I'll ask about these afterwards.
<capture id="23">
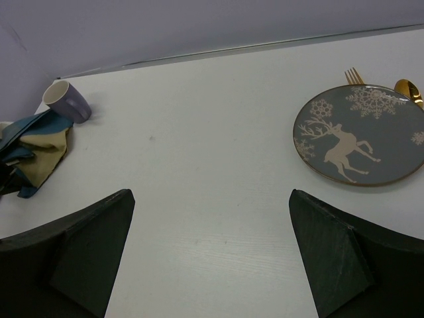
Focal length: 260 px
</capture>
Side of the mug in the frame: left.
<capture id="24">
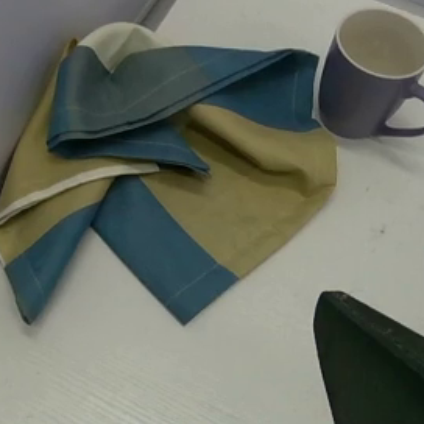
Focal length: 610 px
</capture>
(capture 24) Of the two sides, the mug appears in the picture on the right.
